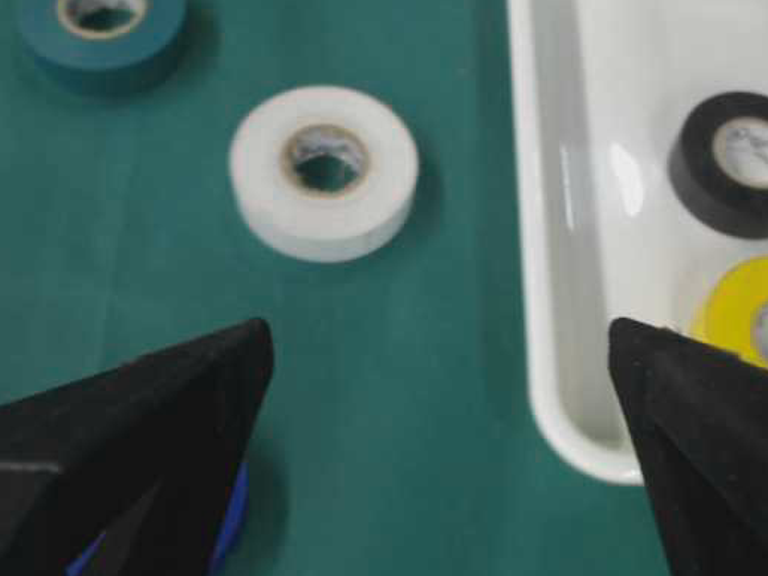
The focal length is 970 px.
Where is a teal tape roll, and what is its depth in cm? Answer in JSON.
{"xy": [100, 8], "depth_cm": 43.5}
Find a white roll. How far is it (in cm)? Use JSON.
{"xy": [309, 221], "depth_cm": 38.1}
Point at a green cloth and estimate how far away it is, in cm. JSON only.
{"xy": [412, 497], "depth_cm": 35.1}
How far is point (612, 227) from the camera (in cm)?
41.3
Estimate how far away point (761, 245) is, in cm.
41.8
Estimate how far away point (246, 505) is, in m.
0.337
